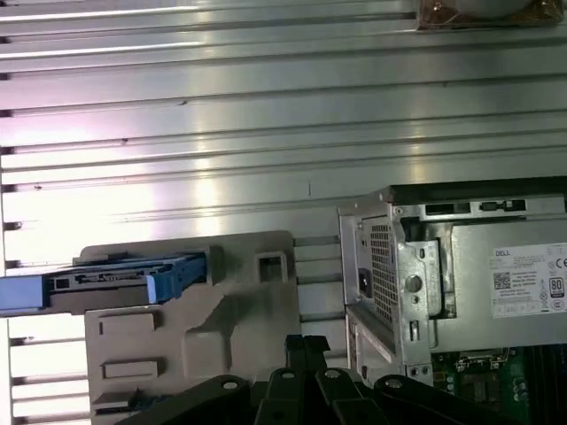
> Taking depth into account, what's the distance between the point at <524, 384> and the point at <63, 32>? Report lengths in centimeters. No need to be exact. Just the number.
60
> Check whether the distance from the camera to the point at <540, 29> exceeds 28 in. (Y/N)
N
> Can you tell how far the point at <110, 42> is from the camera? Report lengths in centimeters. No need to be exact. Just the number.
38
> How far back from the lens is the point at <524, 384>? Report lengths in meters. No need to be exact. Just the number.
0.35
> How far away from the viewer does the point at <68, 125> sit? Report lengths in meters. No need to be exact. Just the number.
0.37
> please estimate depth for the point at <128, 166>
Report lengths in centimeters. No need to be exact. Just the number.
37
